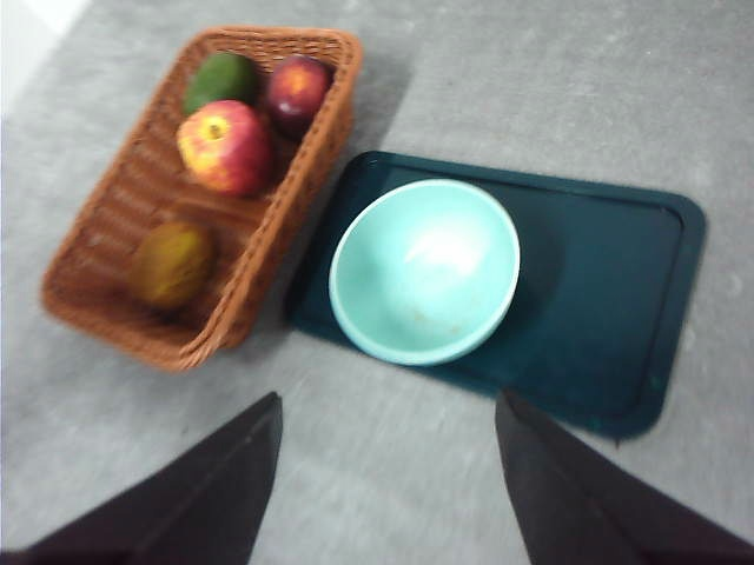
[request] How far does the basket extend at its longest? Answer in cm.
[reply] Looks like 29.1 centimeters.
